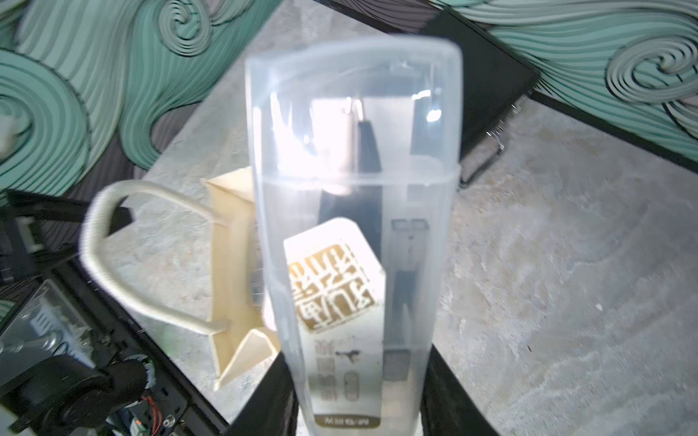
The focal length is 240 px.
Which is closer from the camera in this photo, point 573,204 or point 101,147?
point 573,204

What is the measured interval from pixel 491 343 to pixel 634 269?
0.240 m

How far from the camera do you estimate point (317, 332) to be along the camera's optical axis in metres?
0.067

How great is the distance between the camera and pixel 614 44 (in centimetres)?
35.6

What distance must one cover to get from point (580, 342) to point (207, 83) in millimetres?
863

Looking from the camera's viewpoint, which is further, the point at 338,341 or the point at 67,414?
the point at 67,414

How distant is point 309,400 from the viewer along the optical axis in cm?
7.2

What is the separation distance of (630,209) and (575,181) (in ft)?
0.282

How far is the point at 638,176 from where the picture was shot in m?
0.399

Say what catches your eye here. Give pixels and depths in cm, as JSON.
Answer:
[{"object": "white label", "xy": [332, 286], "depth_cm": 6.5}]

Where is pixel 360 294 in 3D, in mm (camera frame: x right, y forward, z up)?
(2, 66, -20)

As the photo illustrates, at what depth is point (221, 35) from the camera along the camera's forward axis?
0.570m

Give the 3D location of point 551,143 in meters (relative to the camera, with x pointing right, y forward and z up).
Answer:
(0.345, 0.426, 0.118)

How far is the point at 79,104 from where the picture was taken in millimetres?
432

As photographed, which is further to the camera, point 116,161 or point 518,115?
point 116,161

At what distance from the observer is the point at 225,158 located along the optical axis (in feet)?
1.642

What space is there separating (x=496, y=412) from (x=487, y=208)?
27.9 cm

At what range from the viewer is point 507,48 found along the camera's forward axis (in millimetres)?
407
